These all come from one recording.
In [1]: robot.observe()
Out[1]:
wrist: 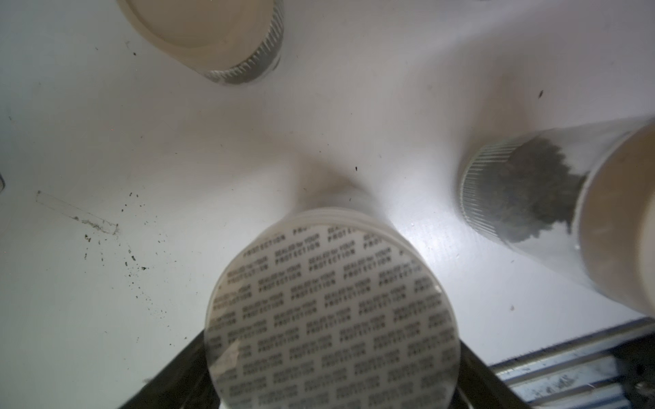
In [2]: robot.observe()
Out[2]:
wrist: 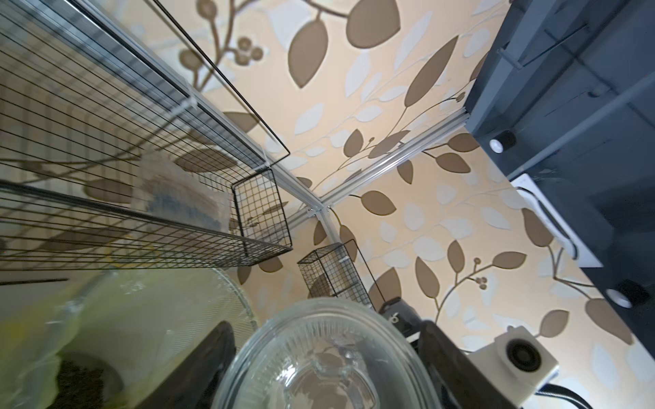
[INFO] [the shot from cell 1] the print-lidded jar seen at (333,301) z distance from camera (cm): 7.0
